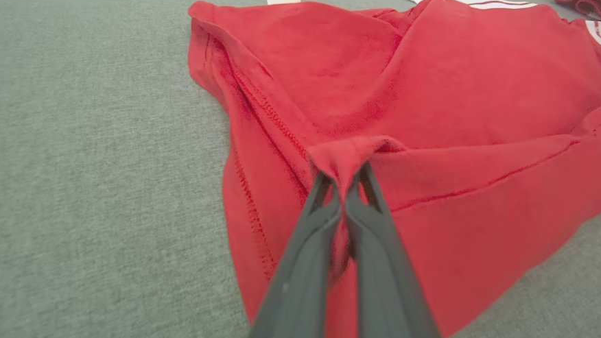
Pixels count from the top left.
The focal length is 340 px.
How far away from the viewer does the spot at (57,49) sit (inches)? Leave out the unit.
9.1

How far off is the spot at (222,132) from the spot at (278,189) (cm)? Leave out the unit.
4.8

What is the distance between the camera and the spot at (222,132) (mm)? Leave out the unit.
190

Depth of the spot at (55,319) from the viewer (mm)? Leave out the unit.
131

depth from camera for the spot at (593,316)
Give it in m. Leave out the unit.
0.149

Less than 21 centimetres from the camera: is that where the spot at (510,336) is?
Yes.

